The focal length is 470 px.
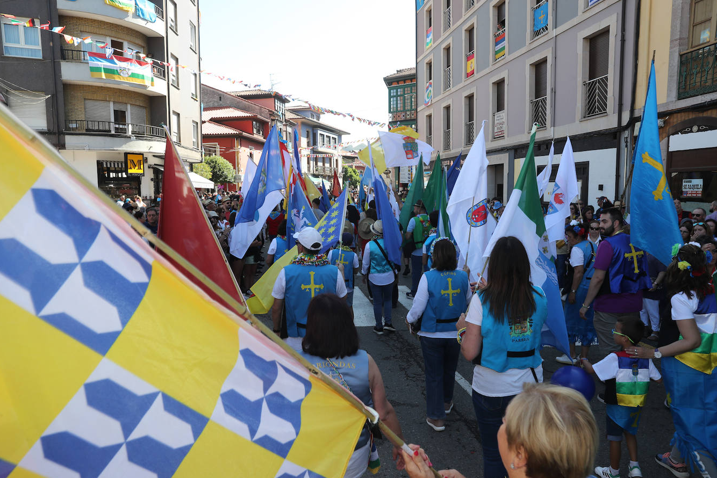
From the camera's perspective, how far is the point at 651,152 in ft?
13.9

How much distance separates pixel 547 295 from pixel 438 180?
232 inches

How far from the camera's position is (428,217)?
29.8ft

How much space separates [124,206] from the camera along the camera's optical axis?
11715 millimetres

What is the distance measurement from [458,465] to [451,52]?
74.2ft

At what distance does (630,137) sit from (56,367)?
13.5 metres

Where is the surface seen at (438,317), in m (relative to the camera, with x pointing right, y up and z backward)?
(0.67, -0.66, -3.92)

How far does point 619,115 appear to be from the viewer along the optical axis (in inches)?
479

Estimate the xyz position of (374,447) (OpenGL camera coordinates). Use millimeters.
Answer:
(88, -1129, -2523)

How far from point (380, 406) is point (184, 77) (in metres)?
26.7

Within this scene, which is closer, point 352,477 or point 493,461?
point 352,477

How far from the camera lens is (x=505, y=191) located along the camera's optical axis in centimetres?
1869

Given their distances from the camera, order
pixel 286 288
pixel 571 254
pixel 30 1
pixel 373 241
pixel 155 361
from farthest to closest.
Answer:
pixel 30 1 > pixel 373 241 > pixel 571 254 > pixel 286 288 > pixel 155 361

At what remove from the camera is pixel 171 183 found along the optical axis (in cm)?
260

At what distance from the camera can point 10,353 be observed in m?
1.02

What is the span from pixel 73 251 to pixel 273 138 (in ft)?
19.8

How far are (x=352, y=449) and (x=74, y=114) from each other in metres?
23.5

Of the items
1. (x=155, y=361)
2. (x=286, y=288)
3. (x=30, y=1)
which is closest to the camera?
(x=155, y=361)

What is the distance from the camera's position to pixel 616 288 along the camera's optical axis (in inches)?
178

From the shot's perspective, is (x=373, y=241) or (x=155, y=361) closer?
(x=155, y=361)

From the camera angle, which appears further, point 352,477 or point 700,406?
point 700,406

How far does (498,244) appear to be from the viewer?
2.76m

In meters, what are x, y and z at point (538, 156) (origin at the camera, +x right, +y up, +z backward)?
(6.22, 2.86, -16.20)
